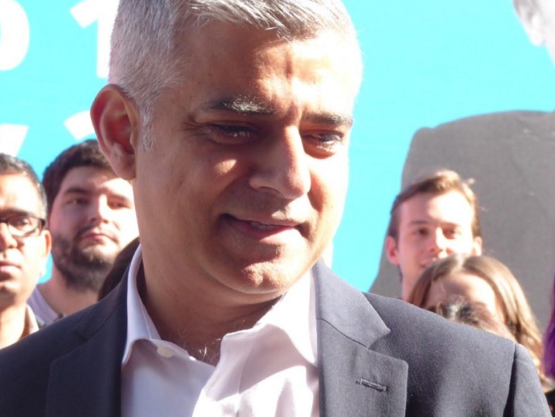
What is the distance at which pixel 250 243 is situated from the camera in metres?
1.44

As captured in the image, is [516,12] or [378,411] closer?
[378,411]

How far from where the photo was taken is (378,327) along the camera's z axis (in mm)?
1559

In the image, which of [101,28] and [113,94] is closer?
[113,94]

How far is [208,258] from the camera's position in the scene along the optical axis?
1.47 m

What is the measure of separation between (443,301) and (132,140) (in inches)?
90.3

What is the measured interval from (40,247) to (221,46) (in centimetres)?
267

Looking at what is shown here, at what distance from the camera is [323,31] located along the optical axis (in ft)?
4.89

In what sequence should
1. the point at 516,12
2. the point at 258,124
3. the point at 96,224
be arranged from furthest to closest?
the point at 516,12 → the point at 96,224 → the point at 258,124

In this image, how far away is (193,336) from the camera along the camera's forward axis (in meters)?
1.59

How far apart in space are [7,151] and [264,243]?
10.3 feet

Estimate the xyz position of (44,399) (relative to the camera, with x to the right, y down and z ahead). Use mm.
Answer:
(-364, 299, 1573)

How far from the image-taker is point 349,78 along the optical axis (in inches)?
60.0

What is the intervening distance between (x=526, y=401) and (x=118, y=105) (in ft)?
2.59

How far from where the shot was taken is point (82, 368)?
1586mm

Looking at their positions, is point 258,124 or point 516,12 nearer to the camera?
point 258,124

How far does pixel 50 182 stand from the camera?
4.36m

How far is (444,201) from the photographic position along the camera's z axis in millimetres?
4546

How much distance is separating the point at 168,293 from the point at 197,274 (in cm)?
12

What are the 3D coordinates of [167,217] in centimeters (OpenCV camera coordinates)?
(-17, 1, 152)

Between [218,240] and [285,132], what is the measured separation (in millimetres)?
182

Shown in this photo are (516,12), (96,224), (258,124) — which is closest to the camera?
(258,124)

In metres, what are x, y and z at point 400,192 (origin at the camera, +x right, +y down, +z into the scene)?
(0.58, -0.07, 4.76)
